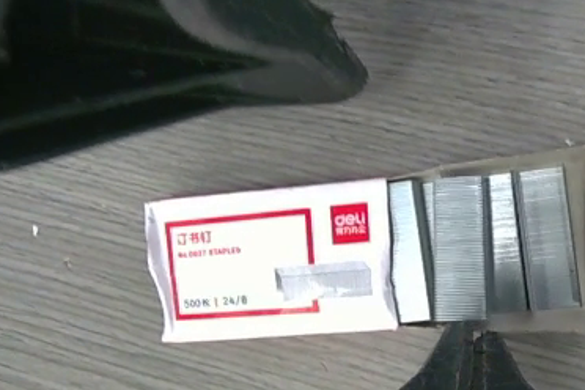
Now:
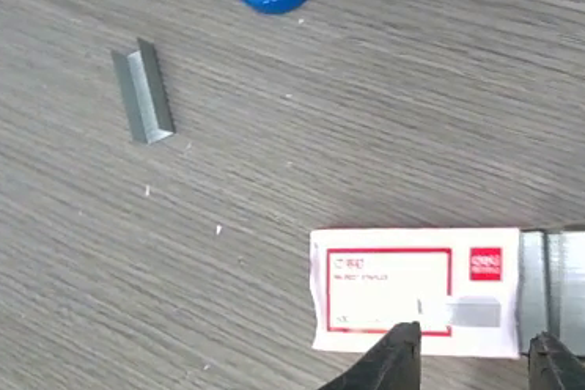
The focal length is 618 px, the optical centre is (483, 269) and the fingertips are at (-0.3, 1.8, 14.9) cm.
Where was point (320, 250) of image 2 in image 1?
[157, 225]
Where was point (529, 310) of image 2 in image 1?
[404, 272]
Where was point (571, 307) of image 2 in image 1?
[452, 265]
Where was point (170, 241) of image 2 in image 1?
out of view
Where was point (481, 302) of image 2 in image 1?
[349, 269]
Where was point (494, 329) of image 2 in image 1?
[367, 298]
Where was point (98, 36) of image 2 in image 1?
out of view
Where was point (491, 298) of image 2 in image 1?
[359, 262]
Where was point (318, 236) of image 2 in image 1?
[154, 209]
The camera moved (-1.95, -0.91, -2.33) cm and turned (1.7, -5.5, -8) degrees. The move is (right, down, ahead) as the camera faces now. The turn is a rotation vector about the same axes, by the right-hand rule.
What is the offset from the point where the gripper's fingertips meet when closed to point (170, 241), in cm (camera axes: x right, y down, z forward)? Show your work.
In image 1: out of view, so can't triangulate
Depth ≈ 22.5 cm
Right of the camera = (x - centre x) * depth / focal length = (170 - 483) * 22.5 / 618 = -11.4 cm
Down from the camera = (y - centre y) * depth / focal length = (241 - 269) * 22.5 / 618 = -1.0 cm
Offset = (right, down, depth) - fingertips = (-11.4, -1.0, 22.5) - (-0.3, 1.8, 14.9) = (-11.1, -2.8, 7.6) cm
Would closing now pinch that exact spot? no
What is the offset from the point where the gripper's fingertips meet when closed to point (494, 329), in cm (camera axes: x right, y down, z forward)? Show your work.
In image 1: (367, 298)
Lens distortion: small
Corrected for the turn = (367, 298) rotated by (-1.7, 5.5, 8) degrees = (423, 304)
Disparity in x = 423 - 494 = -71 px
Pixels from centre = 423 - 483 = -60 px
Depth = (focal length * move right - pixels from centre * move ahead) / disparity = (618 * (-1.95) - (-60) * (-2.33)) / (-71) = (-1205.1 - 139.8) / (-71) = -1344.9 / (-71) = 18.9 cm
Right of the camera = (x - centre x) * depth / focal length = (494 - 483) * 18.9 / 618 = 0.3 cm
Down from the camera = (y - centre y) * depth / focal length = (329 - 269) * 18.9 / 618 = 1.8 cm
Offset = (right, down, depth) - fingertips = (0.3, 1.8, 18.9) - (-0.3, 1.8, 14.9) = (0.6, 0.0, 4.0) cm
Would closing now pinch that exact spot? no
